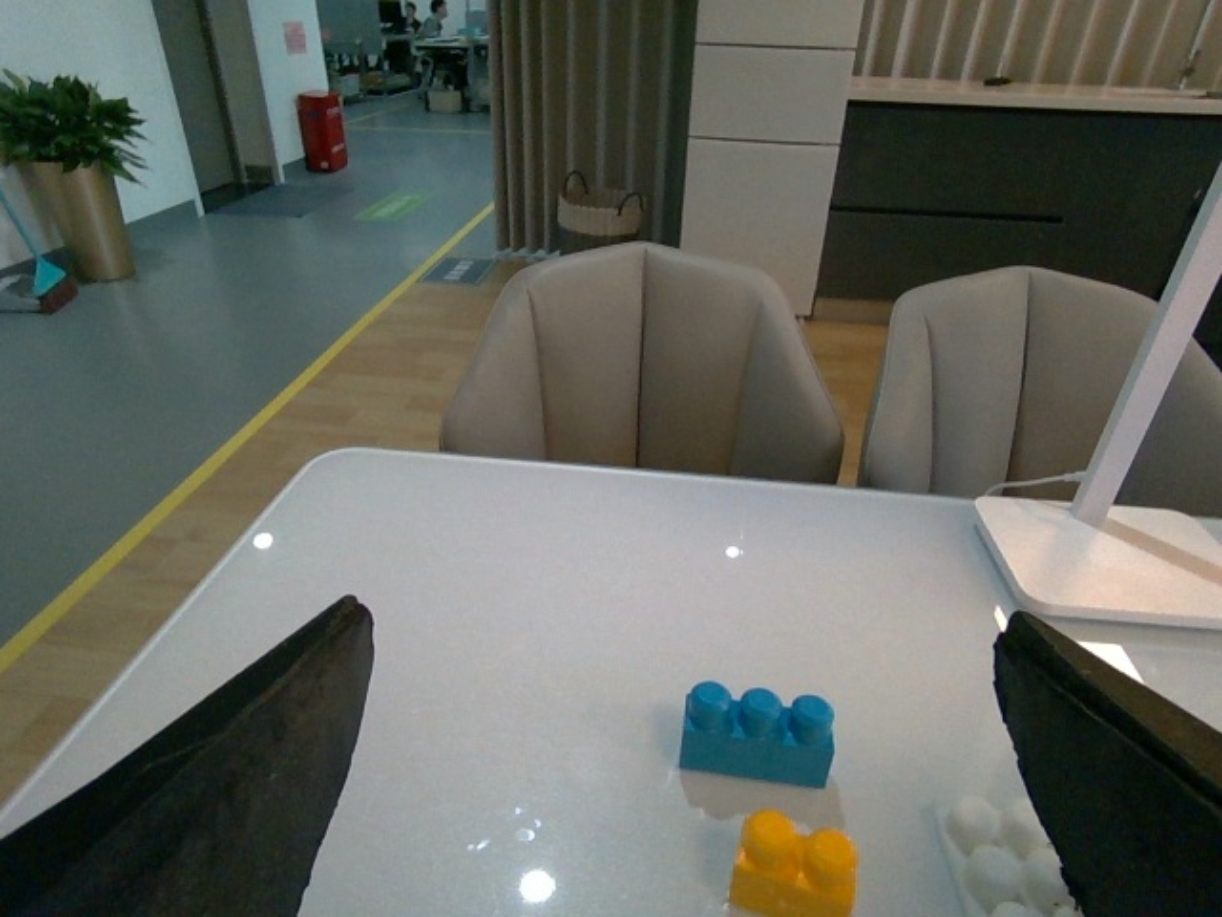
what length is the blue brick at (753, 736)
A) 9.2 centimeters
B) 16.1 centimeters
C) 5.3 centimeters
A) 9.2 centimeters
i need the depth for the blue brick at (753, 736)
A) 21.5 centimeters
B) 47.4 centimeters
B) 47.4 centimeters
